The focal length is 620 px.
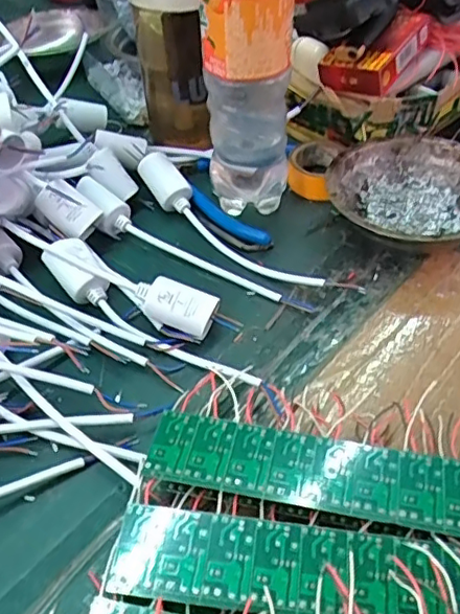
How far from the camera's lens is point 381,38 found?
1.641 feet

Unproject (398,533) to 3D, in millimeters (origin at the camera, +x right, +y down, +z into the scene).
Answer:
(76, 102, 287)

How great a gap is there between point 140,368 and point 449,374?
0.189 metres

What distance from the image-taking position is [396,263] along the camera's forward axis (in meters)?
0.448

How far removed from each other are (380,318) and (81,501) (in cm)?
21.5

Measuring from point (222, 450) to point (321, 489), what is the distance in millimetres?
53

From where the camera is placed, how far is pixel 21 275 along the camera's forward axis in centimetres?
43.7

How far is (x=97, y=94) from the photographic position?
0.628 metres

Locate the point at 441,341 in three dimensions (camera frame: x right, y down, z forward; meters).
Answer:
(0.134, 0.022, 0.395)

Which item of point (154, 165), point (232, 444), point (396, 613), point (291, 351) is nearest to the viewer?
point (396, 613)

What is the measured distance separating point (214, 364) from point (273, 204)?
166mm

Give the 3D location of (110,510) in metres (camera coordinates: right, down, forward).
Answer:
(-0.063, 0.106, 0.331)

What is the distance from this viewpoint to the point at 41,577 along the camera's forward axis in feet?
1.025

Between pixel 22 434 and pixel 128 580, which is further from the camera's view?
pixel 22 434

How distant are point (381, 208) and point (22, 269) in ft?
0.895

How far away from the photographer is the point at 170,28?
0.459 m

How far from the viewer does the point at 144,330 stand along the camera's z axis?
410 mm

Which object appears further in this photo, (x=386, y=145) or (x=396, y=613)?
(x=386, y=145)

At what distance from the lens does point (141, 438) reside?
0.360m

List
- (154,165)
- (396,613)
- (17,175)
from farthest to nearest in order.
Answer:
(154,165)
(17,175)
(396,613)

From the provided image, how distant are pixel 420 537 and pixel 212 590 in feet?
0.313

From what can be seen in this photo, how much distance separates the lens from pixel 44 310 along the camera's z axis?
408 mm

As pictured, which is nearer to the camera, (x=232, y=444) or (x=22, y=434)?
(x=232, y=444)
